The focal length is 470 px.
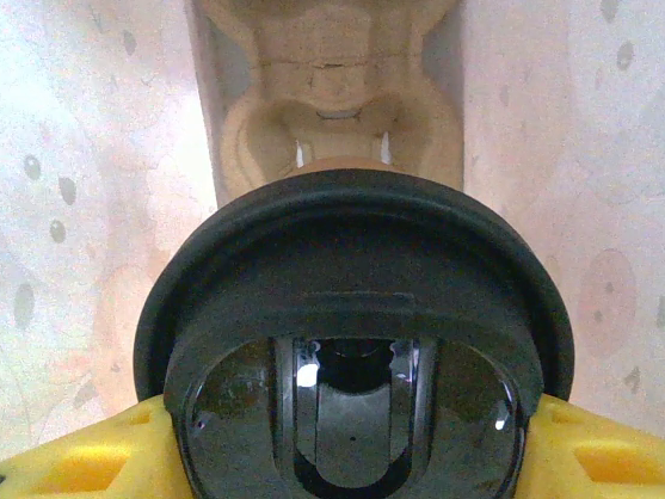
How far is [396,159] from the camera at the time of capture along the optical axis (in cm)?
23.0

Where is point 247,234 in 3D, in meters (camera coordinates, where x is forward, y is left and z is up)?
(0.081, 0.014, 0.003)

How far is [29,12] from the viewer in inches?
4.05

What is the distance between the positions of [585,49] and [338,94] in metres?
0.102

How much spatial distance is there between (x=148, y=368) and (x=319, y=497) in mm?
40

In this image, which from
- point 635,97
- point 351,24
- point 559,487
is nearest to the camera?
point 559,487

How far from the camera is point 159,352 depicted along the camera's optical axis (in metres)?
0.089

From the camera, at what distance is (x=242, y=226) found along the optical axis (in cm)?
7.9

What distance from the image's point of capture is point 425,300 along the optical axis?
69mm

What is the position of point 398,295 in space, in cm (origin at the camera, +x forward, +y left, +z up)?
(6.8, -1.0, -0.7)

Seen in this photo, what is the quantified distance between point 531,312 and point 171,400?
2.58 inches

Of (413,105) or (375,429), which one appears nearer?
(375,429)

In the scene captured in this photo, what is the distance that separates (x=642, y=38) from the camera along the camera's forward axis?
9.4 centimetres

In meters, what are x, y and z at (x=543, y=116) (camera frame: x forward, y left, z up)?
(0.135, -0.062, 0.039)

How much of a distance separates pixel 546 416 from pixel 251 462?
0.169ft

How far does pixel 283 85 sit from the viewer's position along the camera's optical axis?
0.188 m

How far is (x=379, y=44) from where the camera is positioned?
0.611 ft

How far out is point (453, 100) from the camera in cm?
20.2

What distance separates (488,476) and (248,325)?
0.167 feet

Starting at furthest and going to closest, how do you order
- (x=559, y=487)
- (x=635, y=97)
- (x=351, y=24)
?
(x=351, y=24)
(x=635, y=97)
(x=559, y=487)

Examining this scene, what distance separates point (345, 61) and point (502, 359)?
15.0cm

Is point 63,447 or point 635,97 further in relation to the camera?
point 635,97
